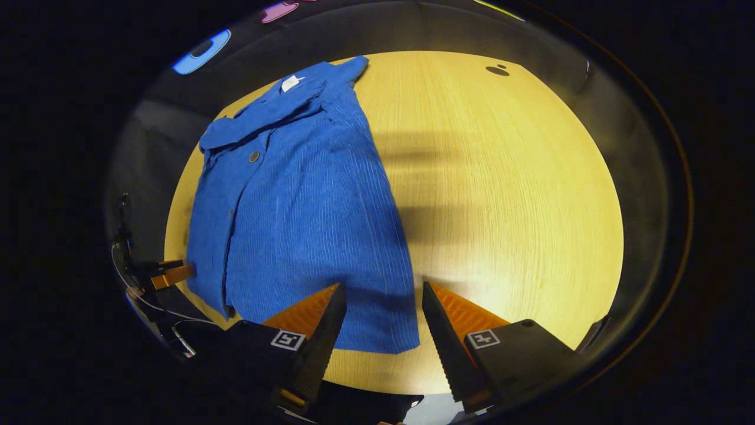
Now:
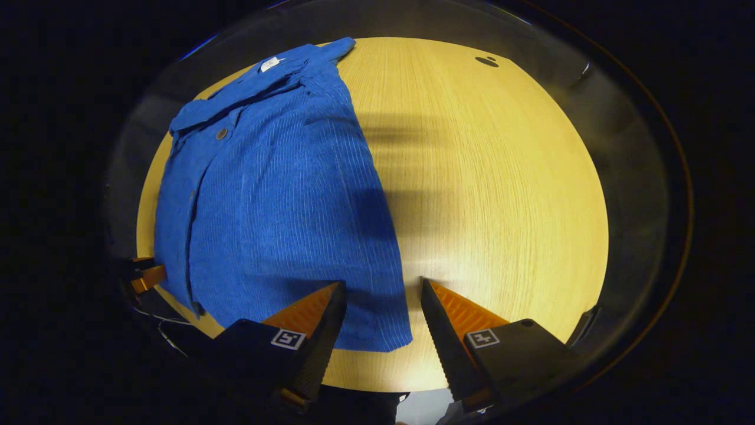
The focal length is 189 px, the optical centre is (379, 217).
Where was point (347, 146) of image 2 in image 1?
[366, 174]
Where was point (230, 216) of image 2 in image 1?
[266, 233]
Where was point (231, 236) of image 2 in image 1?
[267, 250]
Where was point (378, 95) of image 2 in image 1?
[395, 120]
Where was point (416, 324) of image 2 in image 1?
[423, 327]
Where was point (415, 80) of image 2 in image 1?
[429, 100]
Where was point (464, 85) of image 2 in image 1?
[476, 100]
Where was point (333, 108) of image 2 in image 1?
[353, 138]
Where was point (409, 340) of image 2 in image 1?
[417, 342]
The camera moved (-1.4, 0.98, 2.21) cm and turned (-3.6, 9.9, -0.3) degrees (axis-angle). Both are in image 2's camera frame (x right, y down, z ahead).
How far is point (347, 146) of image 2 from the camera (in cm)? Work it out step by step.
Same point in image 1: (366, 174)
Lens distortion: too large to triangulate
Depth by eye ≈ 15.1 cm
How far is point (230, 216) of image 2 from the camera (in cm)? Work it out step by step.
Same point in image 1: (266, 233)
Lens distortion: too large to triangulate
Depth by eye ≈ 14.4 cm
